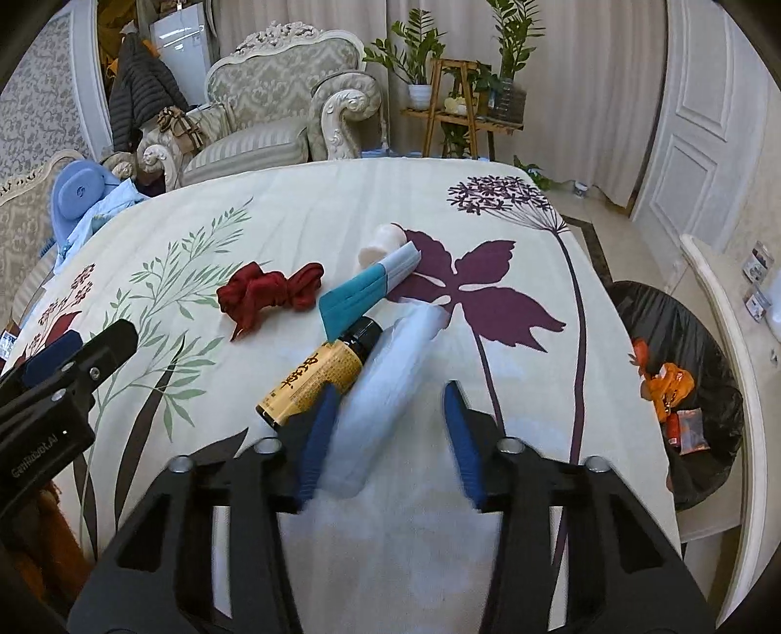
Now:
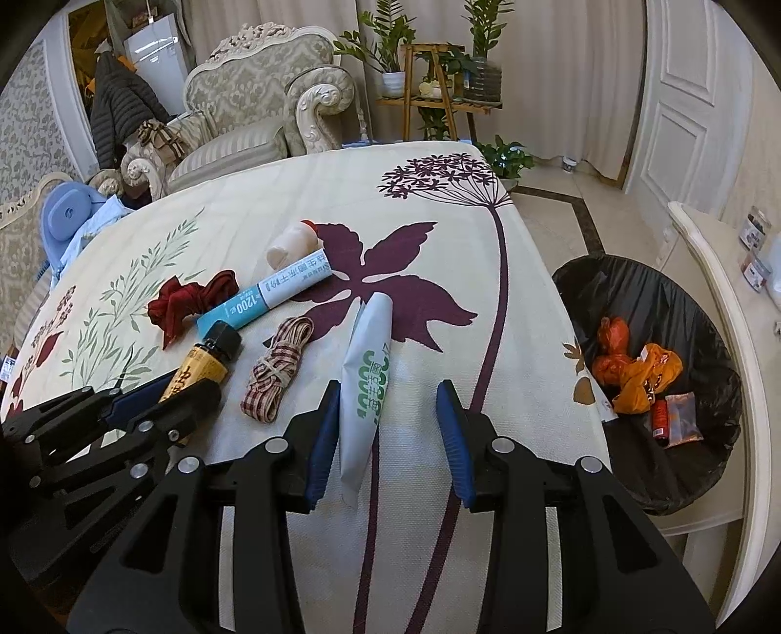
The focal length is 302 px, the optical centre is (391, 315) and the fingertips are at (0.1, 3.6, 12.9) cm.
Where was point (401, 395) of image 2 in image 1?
[520, 392]
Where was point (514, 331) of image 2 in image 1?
[593, 340]
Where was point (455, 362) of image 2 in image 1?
[558, 363]
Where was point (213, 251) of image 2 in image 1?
[278, 242]
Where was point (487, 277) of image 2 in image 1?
[566, 294]
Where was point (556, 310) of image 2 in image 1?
[619, 326]
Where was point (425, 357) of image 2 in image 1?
[534, 359]
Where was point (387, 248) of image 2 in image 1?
[477, 260]
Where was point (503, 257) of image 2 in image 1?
[573, 279]
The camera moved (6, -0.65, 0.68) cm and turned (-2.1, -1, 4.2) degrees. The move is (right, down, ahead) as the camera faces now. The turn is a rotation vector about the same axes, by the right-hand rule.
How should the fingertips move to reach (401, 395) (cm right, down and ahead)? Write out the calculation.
In image 1: (520, 392)
Lens distortion: too large to triangulate
Depth: about 12.2 cm
Right of the camera: about 0.4 cm
Down from the camera: about 3.4 cm
Offset = (right, down, depth) - fingertips = (0.4, 3.4, 12.2) - (0.1, 3.6, 12.9) = (0.3, -0.2, -0.7) cm
Is that point where the fingertips would close? yes
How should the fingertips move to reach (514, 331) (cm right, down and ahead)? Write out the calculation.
In image 1: (593, 340)
Lens distortion: too large to triangulate
Depth: about 13.5 cm
Right of the camera: about 5.9 cm
Down from the camera: about 0.8 cm
Offset = (right, down, depth) - fingertips = (5.9, 0.8, 13.5) - (0.1, 3.6, 12.9) = (5.8, -2.8, 0.6) cm
Is that point where the fingertips would close? no
